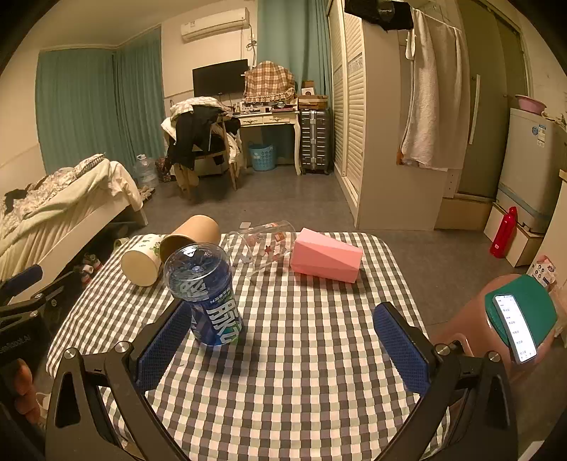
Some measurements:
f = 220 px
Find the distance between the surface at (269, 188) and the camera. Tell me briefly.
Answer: Estimated at 2.04 m.
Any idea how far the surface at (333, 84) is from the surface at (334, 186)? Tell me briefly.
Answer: Roughly 1.30 m in a straight line.
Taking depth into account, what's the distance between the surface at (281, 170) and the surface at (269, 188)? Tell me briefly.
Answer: Around 0.58 m, point to point.
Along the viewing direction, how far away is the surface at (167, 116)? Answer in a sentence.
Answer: That's 2.50 m.
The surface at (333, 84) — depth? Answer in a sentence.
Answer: The depth is 2.05 m.
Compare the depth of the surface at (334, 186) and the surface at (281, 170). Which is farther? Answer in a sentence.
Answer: The surface at (281, 170) is deeper.
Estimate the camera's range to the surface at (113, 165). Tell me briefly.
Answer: Maybe 1.14 m.
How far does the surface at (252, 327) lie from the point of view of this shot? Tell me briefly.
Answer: Around 0.26 m.
